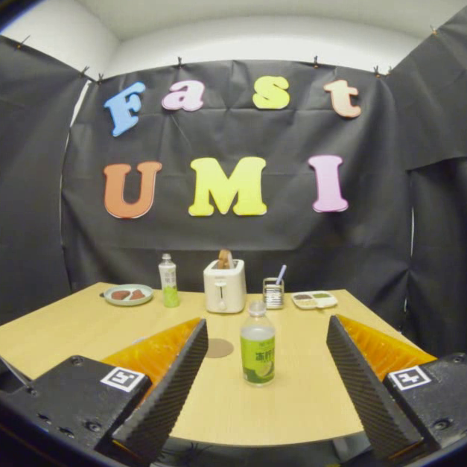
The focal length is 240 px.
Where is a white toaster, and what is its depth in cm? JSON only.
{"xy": [224, 280], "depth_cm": 70.0}
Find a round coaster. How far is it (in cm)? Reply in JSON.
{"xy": [218, 345], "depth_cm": 50.0}
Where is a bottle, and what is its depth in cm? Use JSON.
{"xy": [258, 332], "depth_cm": 34.4}
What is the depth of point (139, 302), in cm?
70.4
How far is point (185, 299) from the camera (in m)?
0.81
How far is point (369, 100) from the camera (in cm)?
107.2
